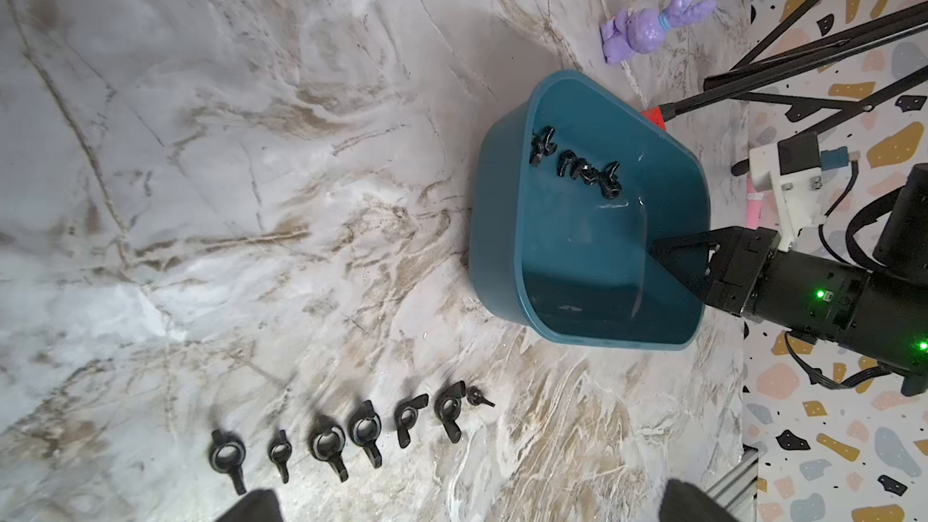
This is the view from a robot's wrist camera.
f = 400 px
[request] Tell me the end-effector-frame translation to the purple bunny toy.
[reply] right by 5.7 inches, up by 4.5 inches and forward by 13.6 inches
